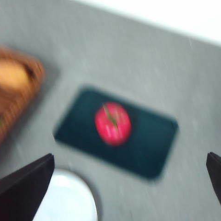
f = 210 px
The real width of the tray seen at (149, 149) is roughly 15 centimeters.
The span of the tray seen at (149, 149) along its longest direction is 26 centimeters.
